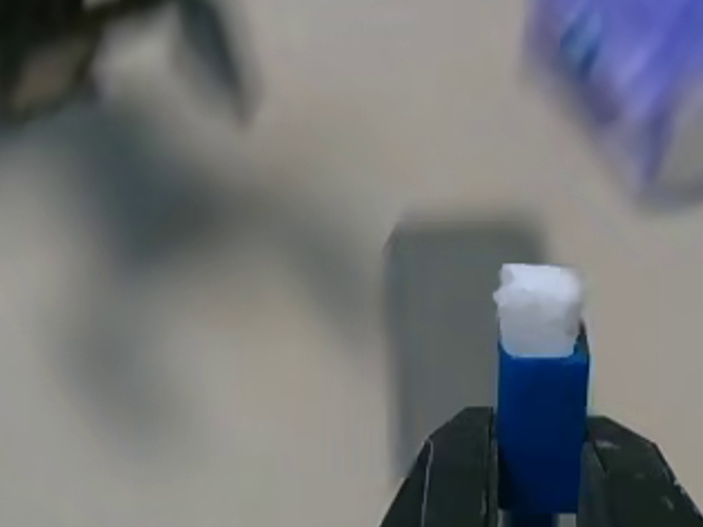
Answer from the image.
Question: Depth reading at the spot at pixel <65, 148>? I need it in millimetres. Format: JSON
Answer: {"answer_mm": 390}

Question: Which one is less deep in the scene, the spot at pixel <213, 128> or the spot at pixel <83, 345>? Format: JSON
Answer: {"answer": "spot at pixel <83, 345>"}

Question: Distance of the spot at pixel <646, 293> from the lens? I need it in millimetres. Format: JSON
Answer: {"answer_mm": 328}

